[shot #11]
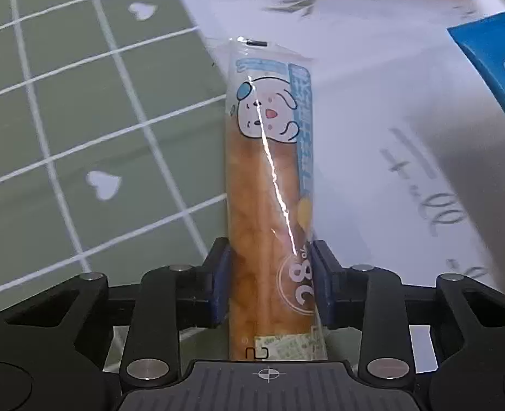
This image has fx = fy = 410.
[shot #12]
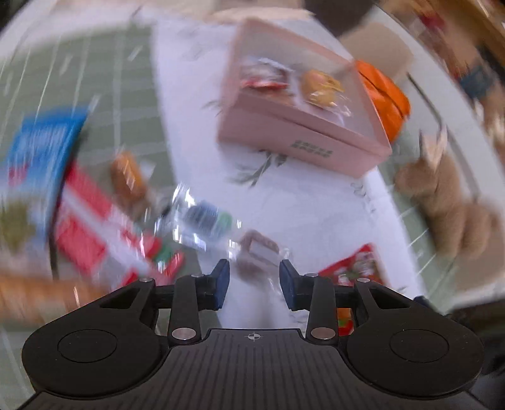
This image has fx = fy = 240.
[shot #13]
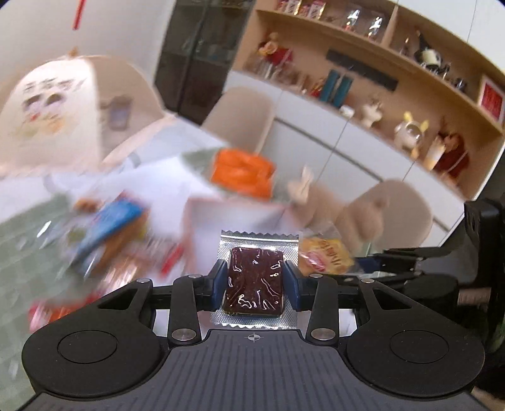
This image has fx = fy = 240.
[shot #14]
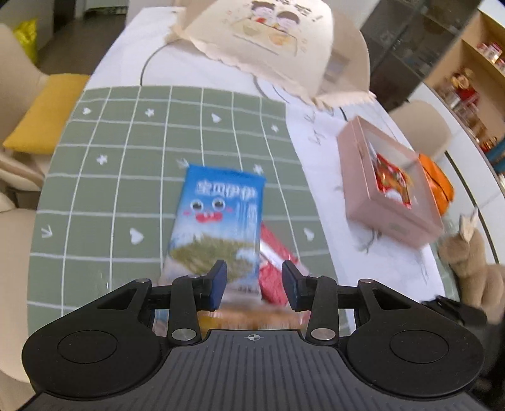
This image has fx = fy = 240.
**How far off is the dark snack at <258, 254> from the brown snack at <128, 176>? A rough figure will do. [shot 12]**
0.11 meters

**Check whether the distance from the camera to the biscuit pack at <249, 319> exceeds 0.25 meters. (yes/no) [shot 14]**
no

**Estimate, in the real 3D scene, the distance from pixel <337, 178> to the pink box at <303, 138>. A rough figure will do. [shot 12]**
0.08 meters

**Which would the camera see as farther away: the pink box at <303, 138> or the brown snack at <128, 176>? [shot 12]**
the pink box

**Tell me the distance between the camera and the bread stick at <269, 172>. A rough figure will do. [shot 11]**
0.14 meters

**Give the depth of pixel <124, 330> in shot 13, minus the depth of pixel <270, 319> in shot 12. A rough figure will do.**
-0.12 meters

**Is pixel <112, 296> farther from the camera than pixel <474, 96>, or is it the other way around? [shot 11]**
pixel <474, 96>

